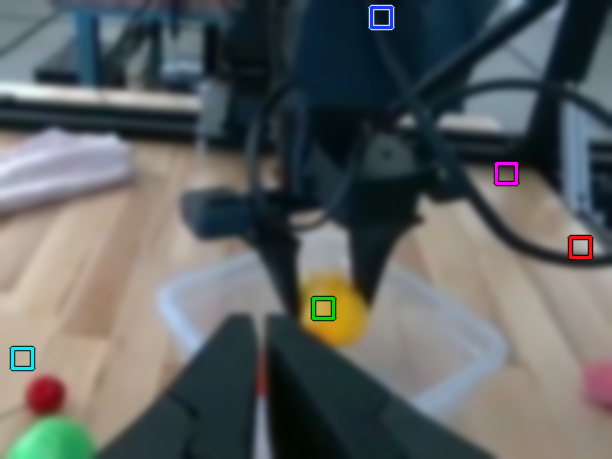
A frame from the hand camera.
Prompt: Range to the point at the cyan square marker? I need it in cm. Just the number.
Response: 42.0

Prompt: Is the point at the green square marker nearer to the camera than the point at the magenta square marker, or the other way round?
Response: point at the green square marker

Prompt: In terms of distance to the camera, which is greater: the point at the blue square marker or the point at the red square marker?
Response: point at the red square marker

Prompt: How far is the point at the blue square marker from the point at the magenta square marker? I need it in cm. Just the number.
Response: 52.2

